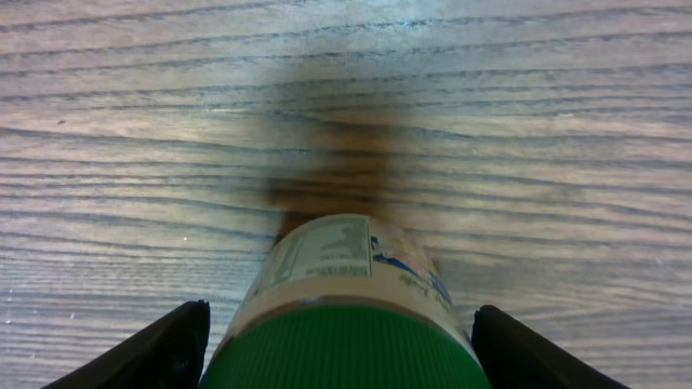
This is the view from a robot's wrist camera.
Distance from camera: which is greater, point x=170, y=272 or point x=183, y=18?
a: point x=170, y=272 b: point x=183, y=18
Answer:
a
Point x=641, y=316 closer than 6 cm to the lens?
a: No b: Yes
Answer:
a
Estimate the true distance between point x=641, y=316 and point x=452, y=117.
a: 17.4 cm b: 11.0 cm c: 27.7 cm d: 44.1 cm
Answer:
b
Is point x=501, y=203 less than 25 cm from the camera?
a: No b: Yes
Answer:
b
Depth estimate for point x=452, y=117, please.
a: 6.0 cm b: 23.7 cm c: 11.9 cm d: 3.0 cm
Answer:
c
